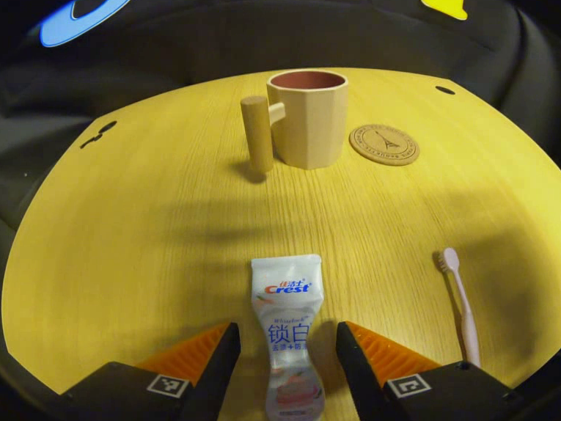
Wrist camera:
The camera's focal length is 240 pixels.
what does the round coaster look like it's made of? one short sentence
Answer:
It looks like it's made of cork.
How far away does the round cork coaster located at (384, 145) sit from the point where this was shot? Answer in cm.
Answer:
approximately 26.3 cm
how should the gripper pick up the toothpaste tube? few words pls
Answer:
Gently, without squeezing hard
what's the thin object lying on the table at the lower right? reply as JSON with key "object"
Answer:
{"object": "toothbrush"}
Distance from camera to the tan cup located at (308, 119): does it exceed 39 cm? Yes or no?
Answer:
no
